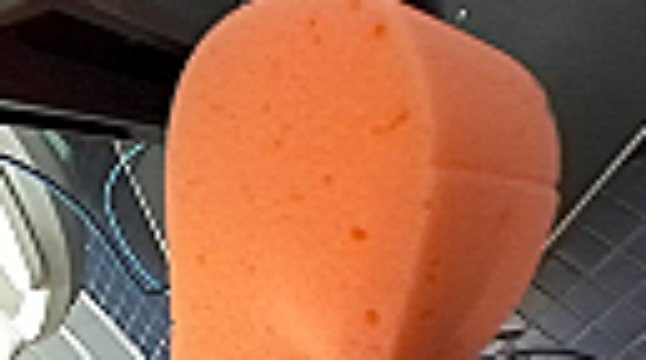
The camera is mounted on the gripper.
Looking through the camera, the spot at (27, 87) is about 15 cm away.
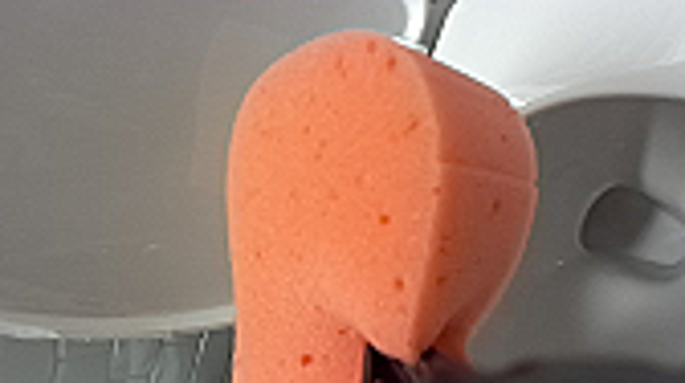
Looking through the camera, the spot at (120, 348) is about 65 cm away.
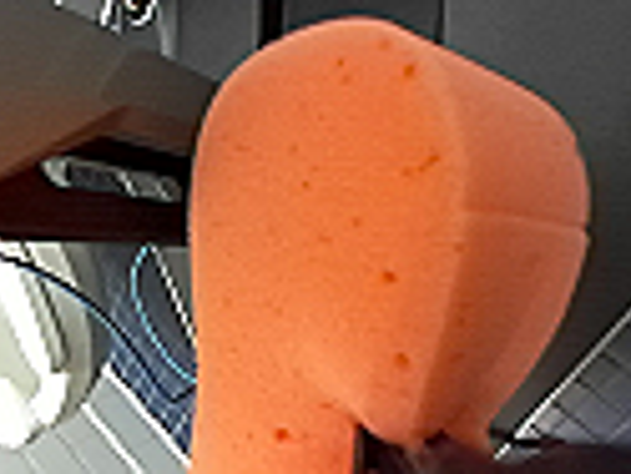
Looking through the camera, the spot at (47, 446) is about 113 cm away.
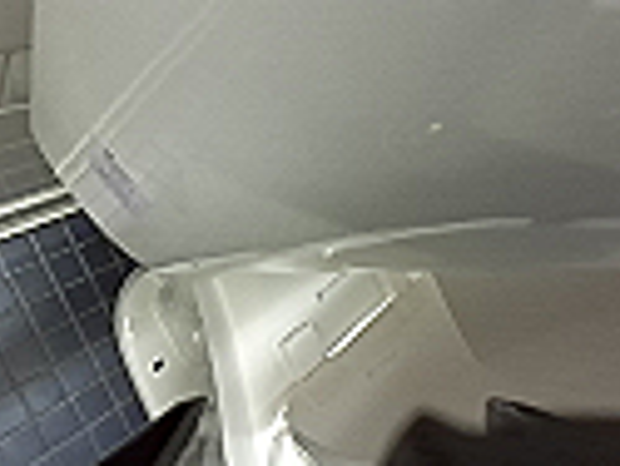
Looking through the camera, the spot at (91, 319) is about 67 cm away.
